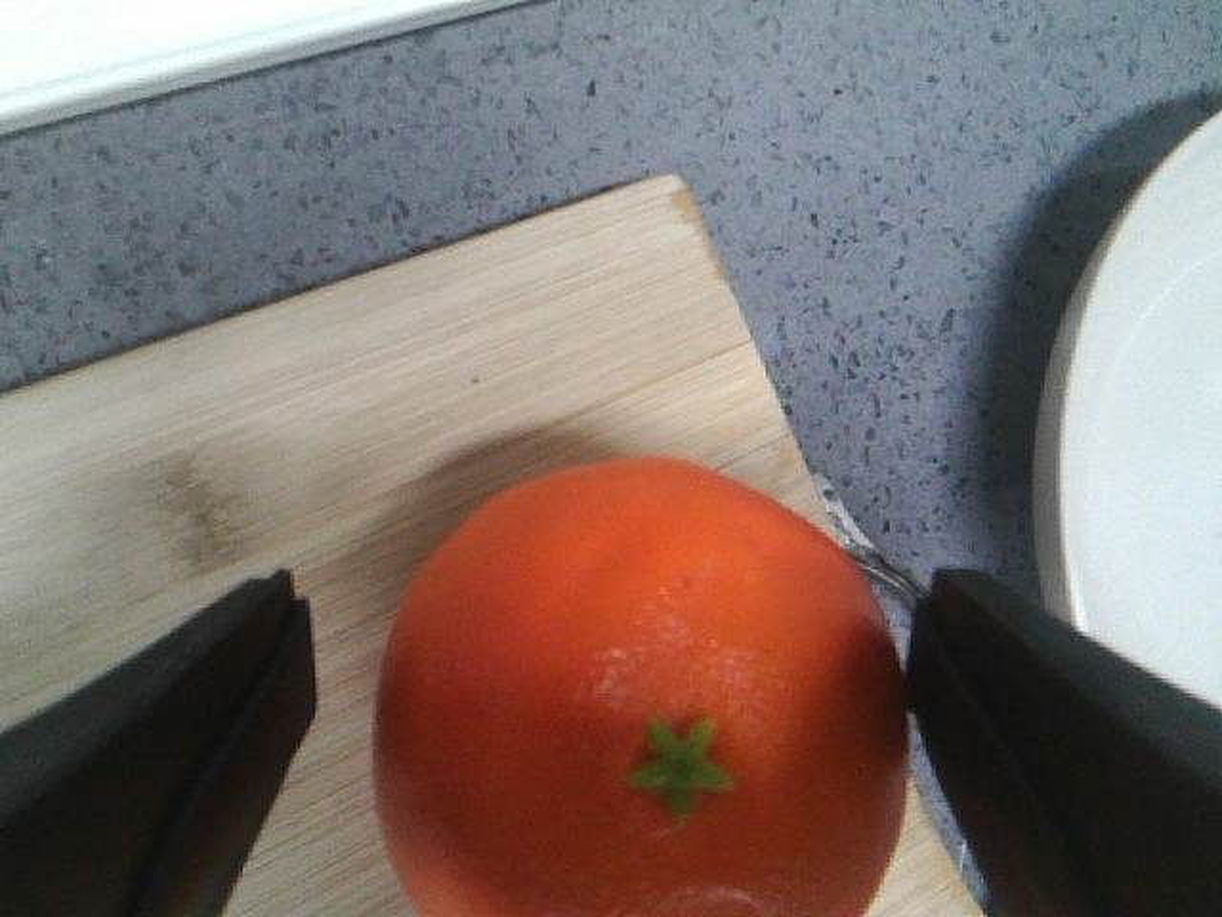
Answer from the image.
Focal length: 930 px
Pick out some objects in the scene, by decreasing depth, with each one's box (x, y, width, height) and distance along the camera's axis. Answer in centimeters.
white plate: [1035, 117, 187, 590], 20.9 cm
wooden cutting board: [0, 178, 980, 739], 14.6 cm
metal utensil: [815, 476, 407, 441], 7.7 cm

